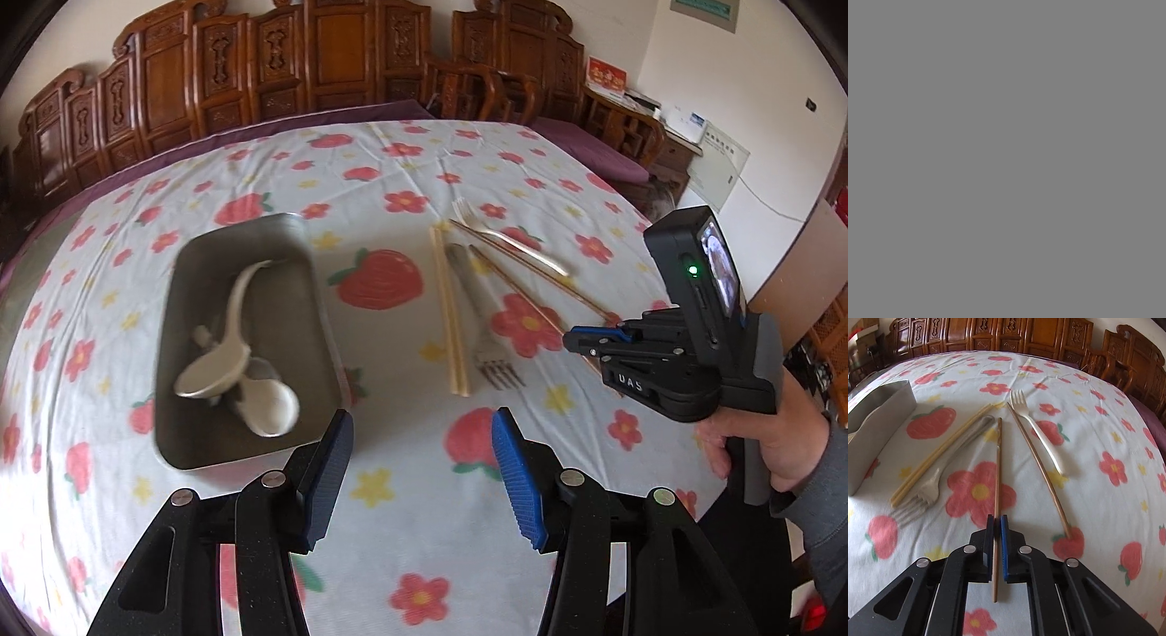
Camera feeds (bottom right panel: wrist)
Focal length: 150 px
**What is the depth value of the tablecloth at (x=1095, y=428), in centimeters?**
About 21.5cm from the camera.

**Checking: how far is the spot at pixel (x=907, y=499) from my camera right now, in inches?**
Depth: 5.1in.

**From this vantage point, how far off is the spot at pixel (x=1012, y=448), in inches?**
Roughly 6.7in from the viewpoint.

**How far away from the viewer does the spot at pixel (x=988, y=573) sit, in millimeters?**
About 67mm from the camera.

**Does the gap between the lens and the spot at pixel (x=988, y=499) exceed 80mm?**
yes

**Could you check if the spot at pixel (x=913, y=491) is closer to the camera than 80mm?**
no

